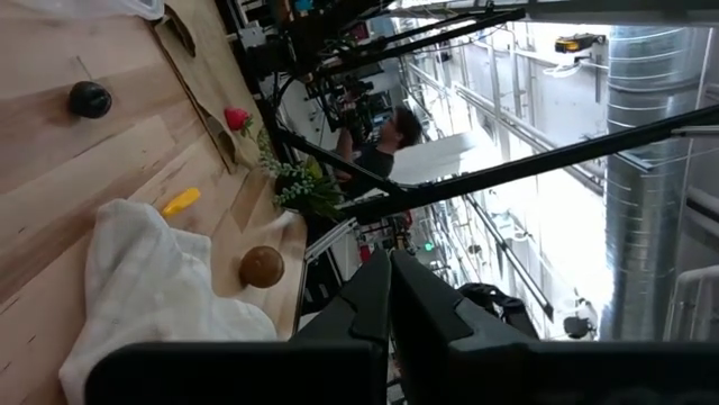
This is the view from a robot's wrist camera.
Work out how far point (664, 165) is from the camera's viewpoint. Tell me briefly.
I'd estimate 2022 mm.
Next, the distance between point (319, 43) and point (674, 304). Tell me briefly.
About 2668 mm.
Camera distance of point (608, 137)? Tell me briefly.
I'd estimate 749 mm.
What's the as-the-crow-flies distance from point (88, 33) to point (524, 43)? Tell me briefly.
Best guess: 3843 mm.
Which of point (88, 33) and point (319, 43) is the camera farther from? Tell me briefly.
Point (319, 43) is further away.
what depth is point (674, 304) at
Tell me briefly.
About 2200 mm from the camera.
